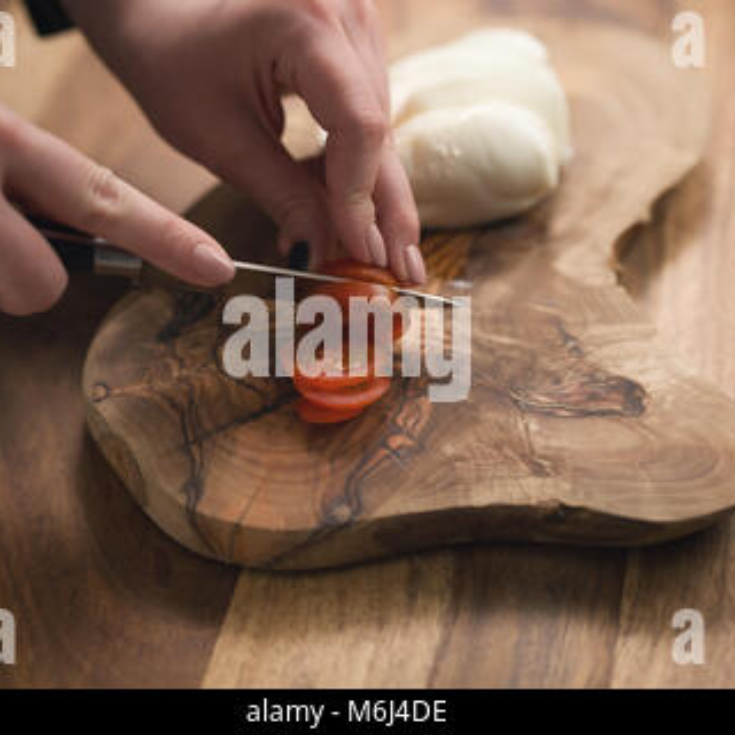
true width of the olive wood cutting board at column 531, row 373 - 23.1 centimeters
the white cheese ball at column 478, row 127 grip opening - 6.9 centimeters
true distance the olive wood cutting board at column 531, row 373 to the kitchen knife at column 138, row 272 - 14.4 centimeters
